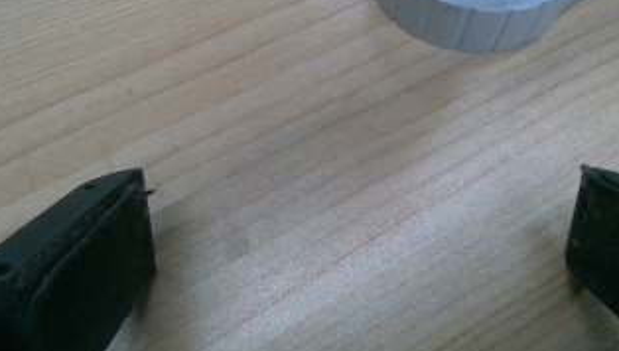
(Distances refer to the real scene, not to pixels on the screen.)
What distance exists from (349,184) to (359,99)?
2.5 cm

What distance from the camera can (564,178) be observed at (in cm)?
10.3

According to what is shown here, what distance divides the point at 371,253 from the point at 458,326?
0.076 feet

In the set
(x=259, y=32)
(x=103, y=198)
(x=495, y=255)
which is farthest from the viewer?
(x=259, y=32)

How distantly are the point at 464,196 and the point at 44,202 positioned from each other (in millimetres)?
100

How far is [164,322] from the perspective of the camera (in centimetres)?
9.1

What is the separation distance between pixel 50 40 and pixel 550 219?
0.471ft

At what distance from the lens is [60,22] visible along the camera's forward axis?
0.127m

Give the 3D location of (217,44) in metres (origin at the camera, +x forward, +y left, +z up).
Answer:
(0.123, 0.026, 0.038)

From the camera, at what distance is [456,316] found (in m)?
0.090

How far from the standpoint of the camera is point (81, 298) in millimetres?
65

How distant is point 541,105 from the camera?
0.366ft

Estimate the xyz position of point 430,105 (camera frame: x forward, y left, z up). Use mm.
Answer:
(112, -32, 19)

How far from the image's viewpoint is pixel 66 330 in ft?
0.204

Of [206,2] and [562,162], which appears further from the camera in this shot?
[206,2]

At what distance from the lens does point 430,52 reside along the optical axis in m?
0.120

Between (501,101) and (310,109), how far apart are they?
51mm

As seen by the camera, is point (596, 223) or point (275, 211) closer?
point (596, 223)

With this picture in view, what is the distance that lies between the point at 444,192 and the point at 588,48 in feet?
0.213

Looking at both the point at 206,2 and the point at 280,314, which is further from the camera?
the point at 206,2

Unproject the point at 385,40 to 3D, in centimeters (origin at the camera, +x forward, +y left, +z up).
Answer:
(12.2, -2.2, 3.9)

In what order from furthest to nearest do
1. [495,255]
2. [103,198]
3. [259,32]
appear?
1. [259,32]
2. [495,255]
3. [103,198]

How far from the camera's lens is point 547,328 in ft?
0.292
